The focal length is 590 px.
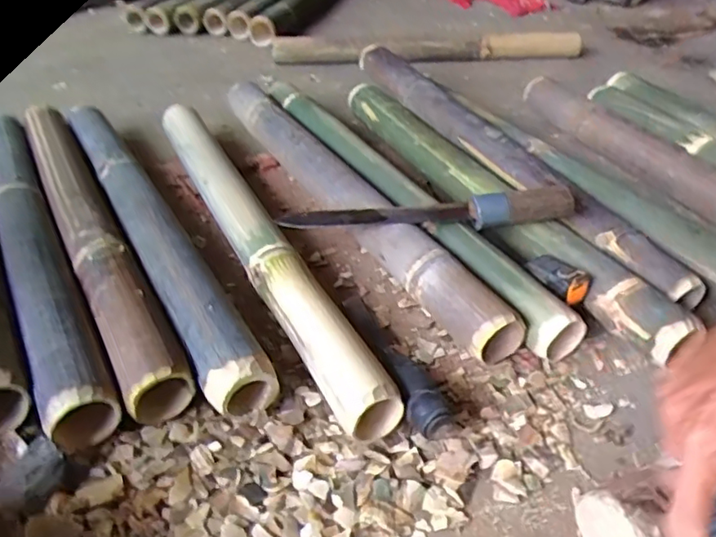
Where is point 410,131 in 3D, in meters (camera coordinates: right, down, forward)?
(0.074, -0.195, 0.841)

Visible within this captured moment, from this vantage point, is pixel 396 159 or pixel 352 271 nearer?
pixel 352 271

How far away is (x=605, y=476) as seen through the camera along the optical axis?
0.480 meters

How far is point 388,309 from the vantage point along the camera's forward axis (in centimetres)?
62.1

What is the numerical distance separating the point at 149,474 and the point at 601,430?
14.93 inches

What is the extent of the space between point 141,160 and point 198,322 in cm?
43.2

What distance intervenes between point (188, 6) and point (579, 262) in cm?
136.0

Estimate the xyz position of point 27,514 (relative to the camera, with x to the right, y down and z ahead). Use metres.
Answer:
(-0.240, 0.178, 0.428)

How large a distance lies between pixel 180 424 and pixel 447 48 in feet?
3.209

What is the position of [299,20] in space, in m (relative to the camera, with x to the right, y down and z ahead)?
(-0.158, -0.665, 1.584)

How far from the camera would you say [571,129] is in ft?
3.020

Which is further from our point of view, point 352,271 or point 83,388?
point 352,271

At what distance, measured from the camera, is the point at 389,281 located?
0.655 metres

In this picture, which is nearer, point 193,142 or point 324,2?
point 193,142

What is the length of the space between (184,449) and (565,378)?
34.8cm

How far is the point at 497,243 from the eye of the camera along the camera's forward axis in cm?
66.5

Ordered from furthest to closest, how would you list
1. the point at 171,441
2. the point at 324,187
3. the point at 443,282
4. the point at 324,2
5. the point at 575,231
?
the point at 324,2, the point at 324,187, the point at 575,231, the point at 443,282, the point at 171,441

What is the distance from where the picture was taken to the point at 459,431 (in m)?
0.497

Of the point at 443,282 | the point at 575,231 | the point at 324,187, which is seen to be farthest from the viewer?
the point at 324,187

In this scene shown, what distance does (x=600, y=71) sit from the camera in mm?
1137

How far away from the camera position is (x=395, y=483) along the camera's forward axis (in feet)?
1.518

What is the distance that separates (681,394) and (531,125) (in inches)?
27.76

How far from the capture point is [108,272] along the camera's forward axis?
0.580 meters
